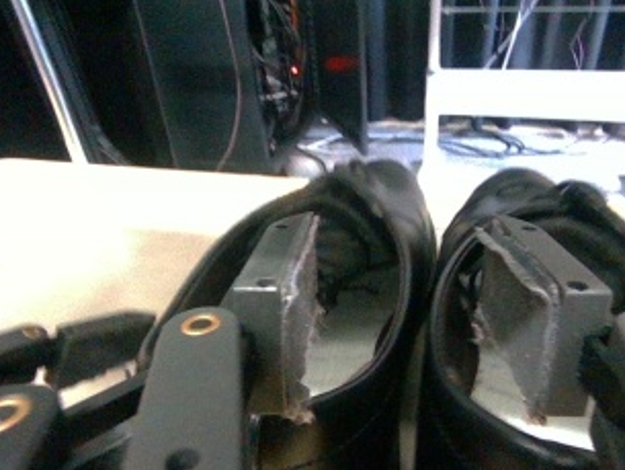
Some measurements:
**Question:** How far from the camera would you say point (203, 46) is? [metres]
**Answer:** 1.295 m.

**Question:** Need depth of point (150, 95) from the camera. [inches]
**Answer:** 54.6 in.

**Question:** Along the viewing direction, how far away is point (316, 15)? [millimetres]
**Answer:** 1785 mm.

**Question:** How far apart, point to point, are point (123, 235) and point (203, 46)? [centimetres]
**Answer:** 109.4 cm.

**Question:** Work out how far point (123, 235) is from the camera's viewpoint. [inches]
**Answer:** 14.0 in.

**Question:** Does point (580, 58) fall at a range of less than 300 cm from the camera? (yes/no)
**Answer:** Yes.

